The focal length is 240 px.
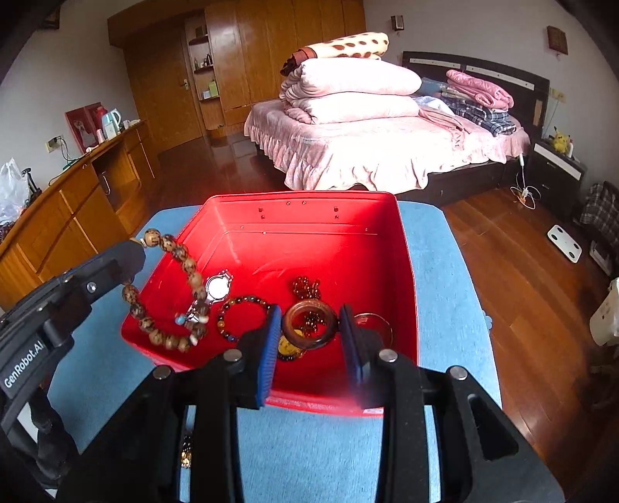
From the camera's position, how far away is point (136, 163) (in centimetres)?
146.2

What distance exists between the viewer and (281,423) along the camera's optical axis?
16.0 cm

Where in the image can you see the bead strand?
[170, 293]

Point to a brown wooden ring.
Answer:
(310, 326)

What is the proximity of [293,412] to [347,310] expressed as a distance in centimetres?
12.4

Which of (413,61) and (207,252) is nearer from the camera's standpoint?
(207,252)

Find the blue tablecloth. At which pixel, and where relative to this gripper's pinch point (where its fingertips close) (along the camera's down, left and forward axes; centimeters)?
(445, 271), offset (-1.5, -16.4, 13.0)

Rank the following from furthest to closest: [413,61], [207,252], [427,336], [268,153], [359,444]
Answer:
[413,61] → [268,153] → [207,252] → [427,336] → [359,444]

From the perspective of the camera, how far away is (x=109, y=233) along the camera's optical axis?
3.102 feet

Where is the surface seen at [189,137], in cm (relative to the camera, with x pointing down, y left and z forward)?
(-180.9, 188.3, 302.9)

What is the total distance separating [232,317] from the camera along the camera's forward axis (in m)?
0.240

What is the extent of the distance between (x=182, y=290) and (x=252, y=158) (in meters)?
2.163

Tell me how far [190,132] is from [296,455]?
395.8 centimetres

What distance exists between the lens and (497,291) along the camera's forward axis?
0.770 meters

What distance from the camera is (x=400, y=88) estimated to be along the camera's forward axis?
917 mm

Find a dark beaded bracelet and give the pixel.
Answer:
(241, 313)

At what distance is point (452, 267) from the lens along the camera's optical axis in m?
0.262

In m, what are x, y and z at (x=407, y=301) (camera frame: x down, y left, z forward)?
(0.039, -0.078, 0.178)

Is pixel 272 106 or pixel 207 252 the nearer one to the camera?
pixel 207 252

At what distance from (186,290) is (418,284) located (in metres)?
0.272

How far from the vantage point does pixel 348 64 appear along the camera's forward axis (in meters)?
0.784
